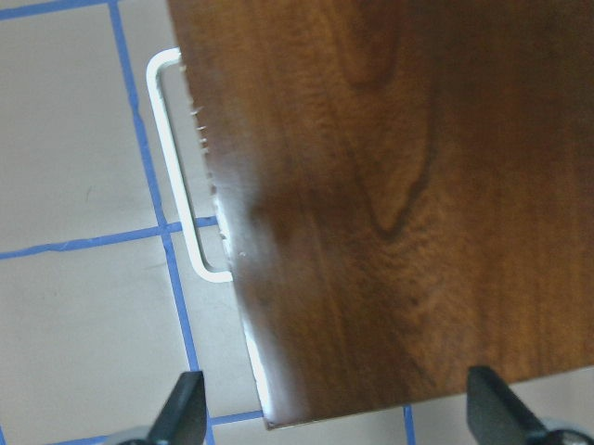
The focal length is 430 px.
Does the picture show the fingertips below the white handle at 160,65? Yes
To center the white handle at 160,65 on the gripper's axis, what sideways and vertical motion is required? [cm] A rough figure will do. Left by 12 cm; up by 16 cm
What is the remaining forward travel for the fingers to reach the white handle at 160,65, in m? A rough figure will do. 0.18 m
